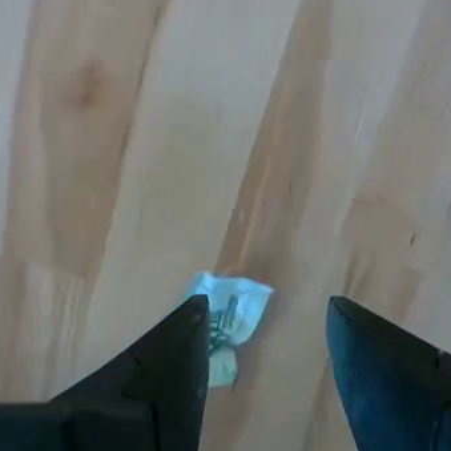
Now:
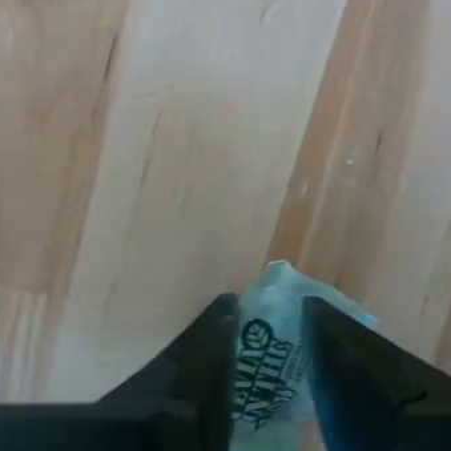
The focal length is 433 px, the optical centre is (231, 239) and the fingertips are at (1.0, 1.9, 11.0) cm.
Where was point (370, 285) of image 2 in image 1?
[285, 273]
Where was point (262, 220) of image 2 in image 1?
[215, 236]
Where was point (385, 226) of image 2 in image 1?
[296, 239]
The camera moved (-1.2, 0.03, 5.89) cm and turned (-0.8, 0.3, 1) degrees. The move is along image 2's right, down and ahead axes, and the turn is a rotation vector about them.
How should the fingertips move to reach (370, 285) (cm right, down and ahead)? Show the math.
Match in image 1: (285, 273)
Lens distortion: small
Without the rotation = (285, 273) rotated by (0.8, -0.3, -1) degrees = (283, 266)
Parallax in x = 283 - 370 = -87 px
Pixels from centre = 283 - 231 = 52 px
Depth = (focal length * move right - pixels from centre * move ahead) / parallax = (433 * (-1.2) - 52 * 5.89) / (-87) = (-519.6 - 306.28) / (-87) = -825.88 / (-87) = 9.5 cm
Right of the camera = (x - centre x) * depth / focal length = (370 - 231) * 9.5 / 433 = 3.0 cm
Down from the camera = (y - centre y) * depth / focal length = (285 - 239) * 9.5 / 433 = 1.0 cm
From the fingertips = (right, down, depth) - fingertips = (3.0, 1.0, 9.5) - (1.0, 1.9, 11.0) = (2.0, -0.9, -1.5) cm
Is that point where the fingertips would close? maybe
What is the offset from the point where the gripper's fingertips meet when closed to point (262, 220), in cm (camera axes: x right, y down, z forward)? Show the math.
Match in image 1: (215, 236)
Lens distortion: small
Without the rotation = (215, 236) rotated by (0.8, -0.3, -1) degrees = (213, 230)
Parallax in x = 213 - 262 = -49 px
Pixels from centre = 213 - 231 = -18 px
Depth = (focal length * move right - pixels from centre * move ahead) / parallax = (433 * (-1.2) - (-18) * 5.89) / (-49) = (-519.6 - (-106.02)) / (-49) = -413.58 / (-49) = 8.4 cm
Right of the camera = (x - centre x) * depth / focal length = (262 - 231) * 8.4 / 433 = 0.6 cm
Down from the camera = (y - centre y) * depth / focal length = (220 - 239) * 8.4 / 433 = -0.4 cm
From the fingertips = (right, down, depth) - fingertips = (0.6, -0.4, 8.4) - (1.0, 1.9, 11.0) = (-0.4, -2.3, -2.6) cm
Is that point where the fingertips would close? no
